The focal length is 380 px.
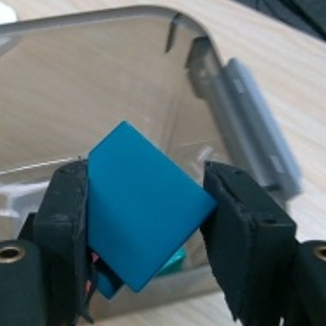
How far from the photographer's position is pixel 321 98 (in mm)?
375

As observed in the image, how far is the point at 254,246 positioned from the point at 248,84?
159mm

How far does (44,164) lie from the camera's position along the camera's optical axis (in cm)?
30.9

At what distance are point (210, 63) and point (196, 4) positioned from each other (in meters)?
0.251

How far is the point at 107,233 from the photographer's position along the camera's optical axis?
9.0 cm

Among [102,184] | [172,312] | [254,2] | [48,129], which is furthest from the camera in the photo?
[254,2]

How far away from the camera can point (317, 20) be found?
141.3 centimetres

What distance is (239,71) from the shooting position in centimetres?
22.3

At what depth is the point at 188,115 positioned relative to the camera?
24.4 centimetres

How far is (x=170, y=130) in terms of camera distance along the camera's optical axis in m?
0.276

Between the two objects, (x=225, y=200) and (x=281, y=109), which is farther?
(x=281, y=109)

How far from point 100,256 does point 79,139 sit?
8.94 inches

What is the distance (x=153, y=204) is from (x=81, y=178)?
0.018 meters

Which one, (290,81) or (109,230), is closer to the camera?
(109,230)

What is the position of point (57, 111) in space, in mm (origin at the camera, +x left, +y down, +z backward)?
(77, -38, -271)

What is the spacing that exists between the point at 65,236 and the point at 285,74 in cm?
35.9

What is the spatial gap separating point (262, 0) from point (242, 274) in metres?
1.530

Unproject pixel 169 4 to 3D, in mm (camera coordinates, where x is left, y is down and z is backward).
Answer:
(-6, -175, -426)

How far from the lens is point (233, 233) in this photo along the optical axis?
0.081 m

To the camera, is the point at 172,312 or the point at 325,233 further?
the point at 325,233

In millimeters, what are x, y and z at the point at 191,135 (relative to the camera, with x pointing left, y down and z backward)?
(-17, -17, -246)

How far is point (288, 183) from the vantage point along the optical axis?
18.7 cm

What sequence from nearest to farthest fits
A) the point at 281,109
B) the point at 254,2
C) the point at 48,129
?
1. the point at 48,129
2. the point at 281,109
3. the point at 254,2
